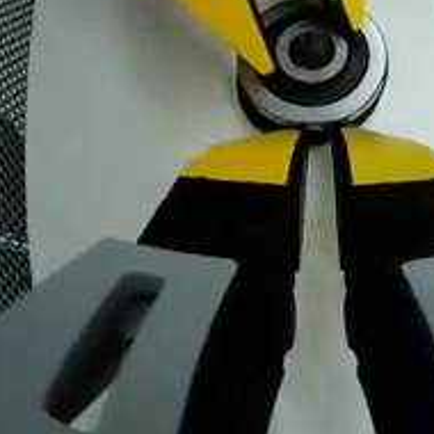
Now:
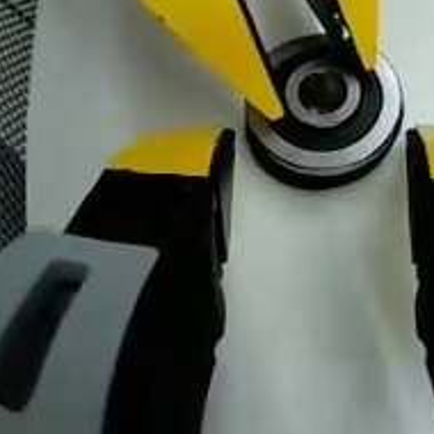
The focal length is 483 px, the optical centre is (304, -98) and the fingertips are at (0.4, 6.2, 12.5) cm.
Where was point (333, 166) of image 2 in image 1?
[319, 121]
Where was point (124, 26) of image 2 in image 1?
out of view
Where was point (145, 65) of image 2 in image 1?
[143, 22]
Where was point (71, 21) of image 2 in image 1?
out of view
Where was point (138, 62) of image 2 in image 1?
[136, 20]
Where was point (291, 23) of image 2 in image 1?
out of view
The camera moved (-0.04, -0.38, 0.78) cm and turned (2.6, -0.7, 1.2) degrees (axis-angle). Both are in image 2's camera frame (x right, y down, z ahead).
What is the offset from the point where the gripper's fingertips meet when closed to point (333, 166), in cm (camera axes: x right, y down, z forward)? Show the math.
In image 1: (319, 121)
Lens distortion: too large to triangulate
Depth by eye: about 10.7 cm
Right of the camera: about 0.7 cm
Down from the camera: about 6.5 cm
Offset = (right, down, depth) - fingertips = (0.7, 6.5, 10.7) - (0.4, 6.2, 12.5) = (0.3, 0.3, -1.8) cm
Between the fingers? yes
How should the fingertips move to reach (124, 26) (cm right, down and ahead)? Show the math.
In image 1: out of view, so can't triangulate
Depth by eye: about 16.2 cm
Right of the camera: about -6.5 cm
Down from the camera: about 4.5 cm
Offset = (right, down, depth) - fingertips = (-6.5, 4.5, 16.2) - (0.4, 6.2, 12.5) = (-6.9, -1.7, 3.7) cm
Between the fingers? no
